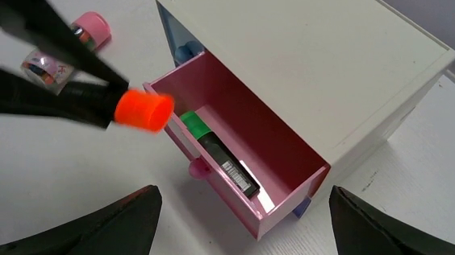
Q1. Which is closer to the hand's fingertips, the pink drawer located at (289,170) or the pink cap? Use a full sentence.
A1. Among the pink drawer and the pink cap, the end effector's fingertips are closer to the pink drawer.

